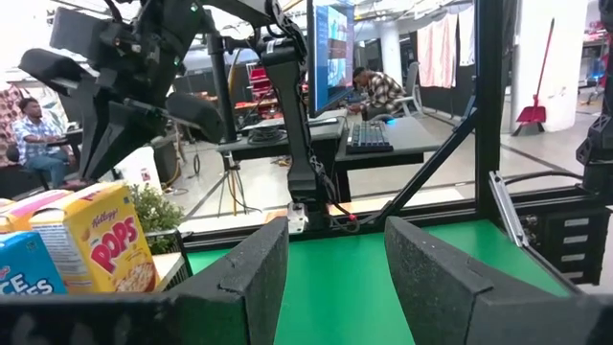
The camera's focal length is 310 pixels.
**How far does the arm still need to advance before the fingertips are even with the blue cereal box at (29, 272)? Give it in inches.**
Approx. 3.3 in.

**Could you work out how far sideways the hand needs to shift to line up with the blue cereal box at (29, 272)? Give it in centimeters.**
Left by 20.9 cm.

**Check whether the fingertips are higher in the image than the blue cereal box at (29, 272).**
Yes.

